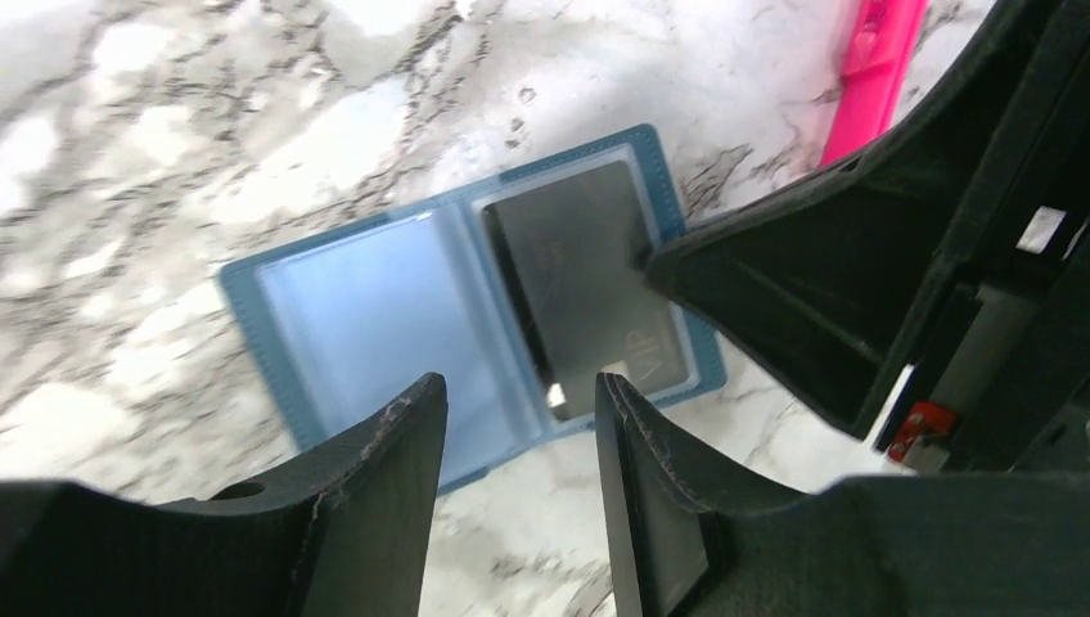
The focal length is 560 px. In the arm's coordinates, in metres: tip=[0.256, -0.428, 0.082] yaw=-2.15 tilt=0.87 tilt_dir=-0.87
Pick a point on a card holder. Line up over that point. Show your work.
Card holder: pixel (478, 288)
Spot straight below the gripper: (479, 359)
Gap right in the picture ≈ -0.001 m
Gap up in the picture ≈ 0.026 m
Picture right, in the arm's axes = (cos(yaw), sin(yaw)) = (cos(-2.15), sin(-2.15)) = (-0.547, -0.837)
Picture up, in the arm's axes = (-sin(yaw), cos(yaw)) = (0.837, -0.547)
Move = gap right × picture right + gap up × picture up = -0.001 × (-0.547, -0.837) + 0.026 × (0.837, -0.547) = (0.022, -0.013) m
Target = tip + move = (0.256, -0.428) + (0.022, -0.013) = (0.278, -0.441) m
Distance to move = √(0.022² + (-0.013)²) = 0.026 m
Lined up before the move (within 0.02 m)? 0.026 ≥ 0.02, so no
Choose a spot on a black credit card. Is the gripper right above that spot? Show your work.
Black credit card: pixel (570, 241)
Spot straight below the gripper: (479, 359)
Gap right in the picture ≈ 0.030 m
Gap up in the picture ≈ 0.042 m
Picture right, in the arm's axes = (cos(yaw), sin(yaw)) = (cos(-2.15), sin(-2.15)) = (-0.547, -0.837)
Picture up, in the arm's axes = (-sin(yaw), cos(yaw)) = (0.837, -0.547)
Move = gap right × picture right + gap up × picture up = 0.030 × (-0.547, -0.837) + 0.042 × (0.837, -0.547) = (0.019, -0.048) m
Target = tip + move = (0.256, -0.428) + (0.019, -0.048) = (0.275, -0.476) m
Distance to move = √(0.019² + (-0.048)²) = 0.052 m
Lined up (within 0.02 m)? 0.052 ≥ 0.02, so no
